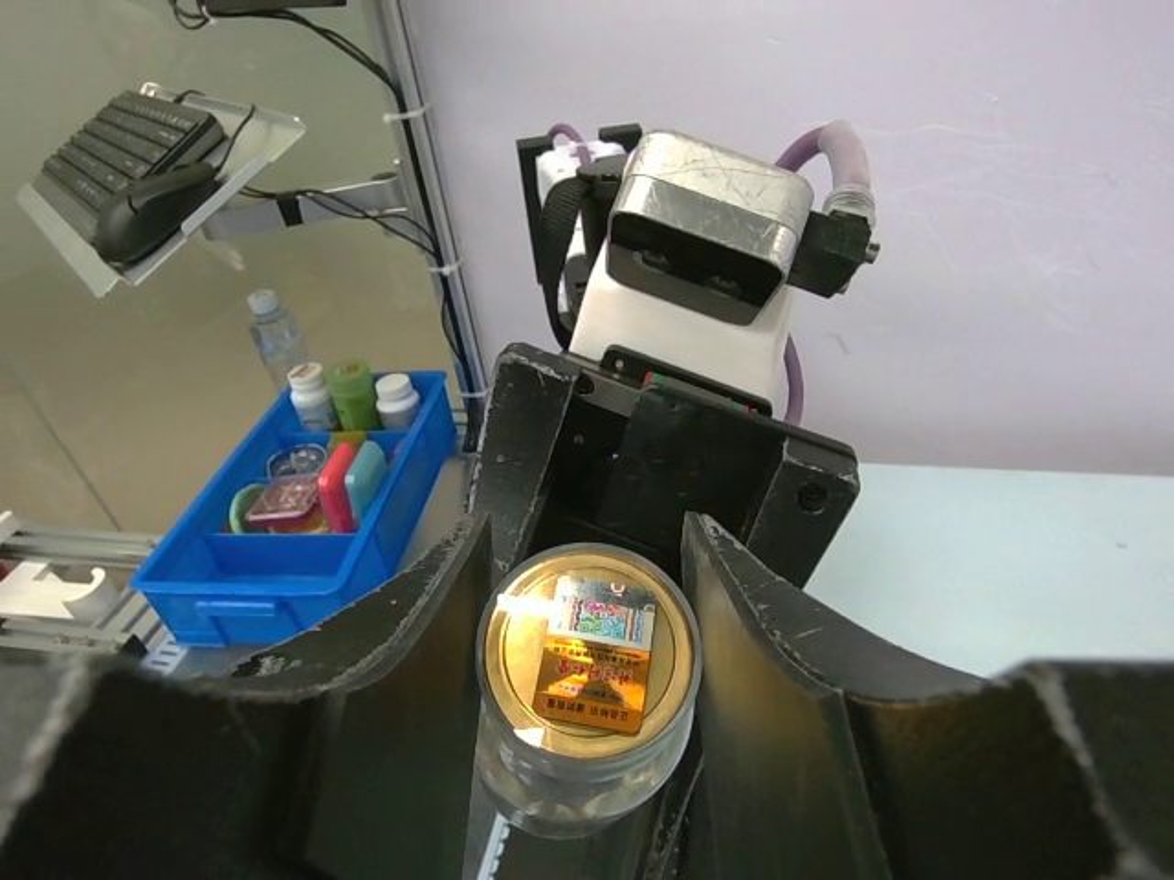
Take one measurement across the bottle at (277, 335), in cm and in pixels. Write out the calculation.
Actual span: about 5.7 cm
Opposite edges: (257, 346), (298, 326)
Apparent span = sqrt((298 - 257)^2 + (346 - 326)^2) = 46 px
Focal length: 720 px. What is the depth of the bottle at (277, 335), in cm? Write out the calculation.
Distance from the camera = focal length * actual span / apparent span = 720 * 5.7 / 46 = 89.2 cm
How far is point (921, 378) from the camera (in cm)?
76.1
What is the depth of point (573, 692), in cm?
10.8
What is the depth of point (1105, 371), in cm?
71.7
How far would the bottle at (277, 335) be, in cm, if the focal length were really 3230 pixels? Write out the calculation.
Distance from the camera = focal length * actual span / apparent span = 3230 * 5.7 / 46 = 400.2 cm
